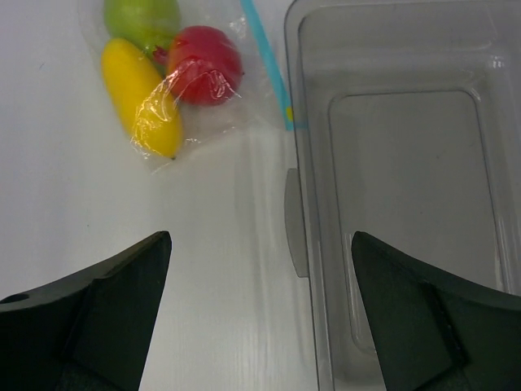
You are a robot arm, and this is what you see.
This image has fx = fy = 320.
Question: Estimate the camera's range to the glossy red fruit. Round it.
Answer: From the lens, the glossy red fruit is about 29 centimeters away.

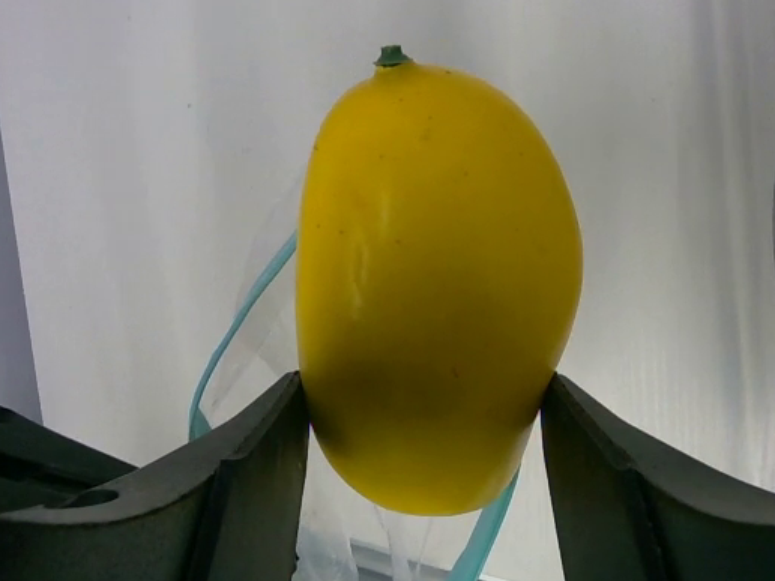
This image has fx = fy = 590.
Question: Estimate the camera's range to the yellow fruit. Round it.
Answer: From the lens, the yellow fruit is about 11 centimeters away.

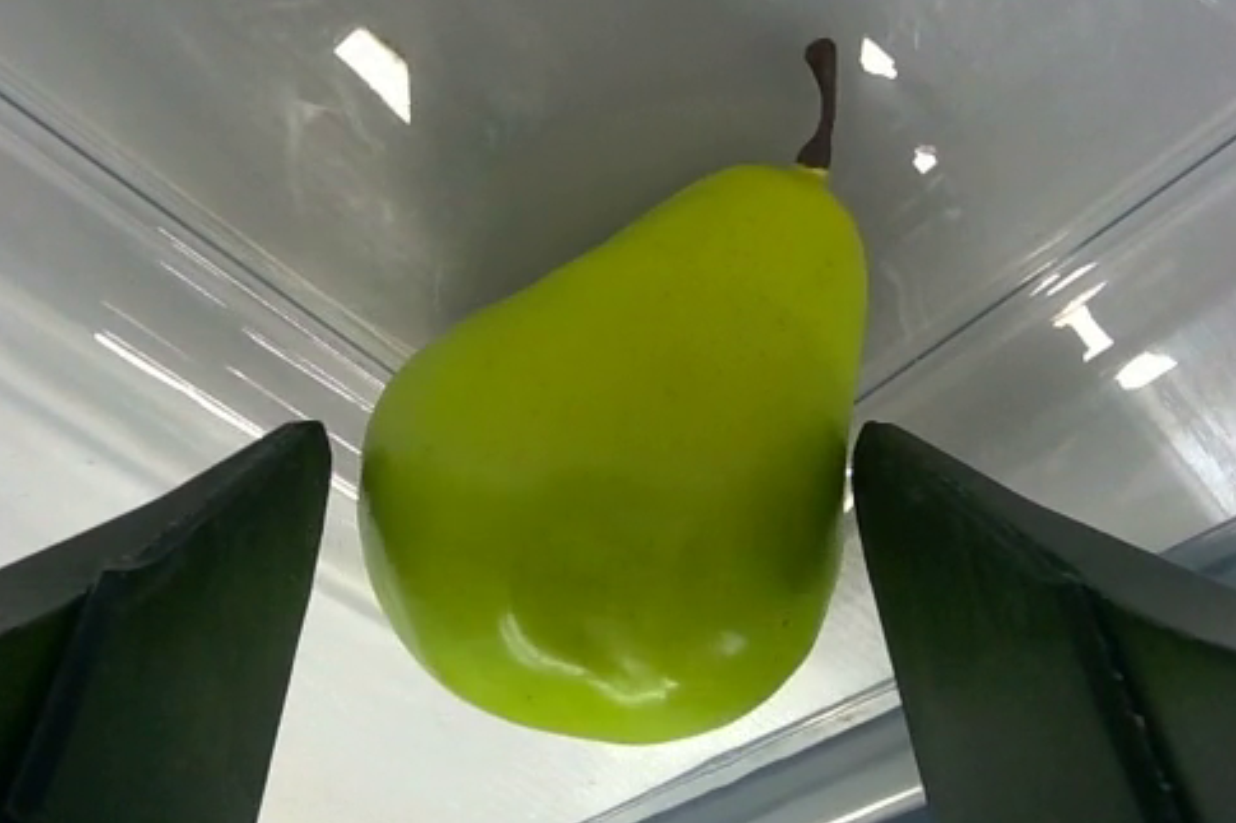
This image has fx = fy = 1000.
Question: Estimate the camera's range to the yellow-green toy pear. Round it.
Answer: From the lens, the yellow-green toy pear is about 13 centimeters away.

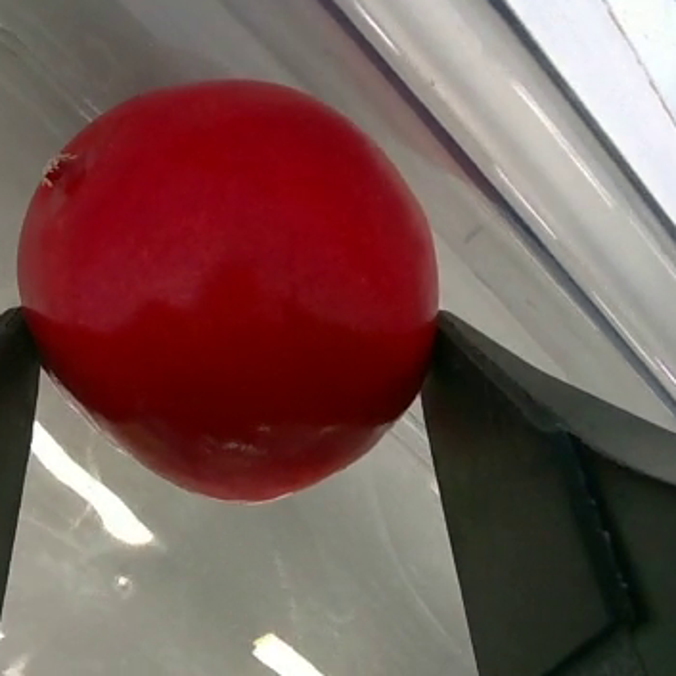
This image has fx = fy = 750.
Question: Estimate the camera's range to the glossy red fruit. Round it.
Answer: From the lens, the glossy red fruit is about 11 centimeters away.

